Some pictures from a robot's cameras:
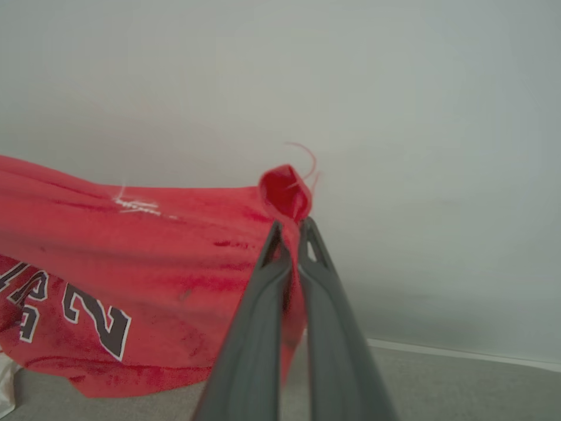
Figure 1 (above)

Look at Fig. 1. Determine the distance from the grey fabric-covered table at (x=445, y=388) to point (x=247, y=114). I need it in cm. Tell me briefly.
Estimated: 31.4cm.
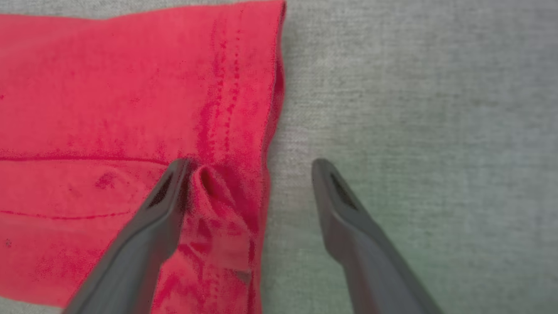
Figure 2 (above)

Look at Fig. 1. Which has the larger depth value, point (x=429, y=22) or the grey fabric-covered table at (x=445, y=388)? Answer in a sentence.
The grey fabric-covered table at (x=445, y=388) sits farther back.
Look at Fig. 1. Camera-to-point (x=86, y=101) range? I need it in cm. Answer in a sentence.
The depth is 29.3cm.
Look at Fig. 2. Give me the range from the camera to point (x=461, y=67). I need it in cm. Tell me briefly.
Maybe 10.8cm.
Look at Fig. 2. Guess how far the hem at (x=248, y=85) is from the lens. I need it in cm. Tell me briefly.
10.5cm.
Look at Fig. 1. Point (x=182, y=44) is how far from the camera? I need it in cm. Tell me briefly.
Estimated at 24.6cm.
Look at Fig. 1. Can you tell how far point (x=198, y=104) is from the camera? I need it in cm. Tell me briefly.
About 27.8cm from the camera.
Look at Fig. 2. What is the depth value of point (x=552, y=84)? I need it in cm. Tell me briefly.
10.5cm.
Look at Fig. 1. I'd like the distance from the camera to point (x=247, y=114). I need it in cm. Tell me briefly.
Looks like 27.7cm.
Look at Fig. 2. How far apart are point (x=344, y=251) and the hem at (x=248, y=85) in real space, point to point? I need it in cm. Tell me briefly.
About 6.1cm.
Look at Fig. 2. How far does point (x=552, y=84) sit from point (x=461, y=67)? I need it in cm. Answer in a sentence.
It comes to 2.9cm.
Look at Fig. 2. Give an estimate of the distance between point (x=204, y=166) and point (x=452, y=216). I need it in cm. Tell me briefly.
~8.6cm
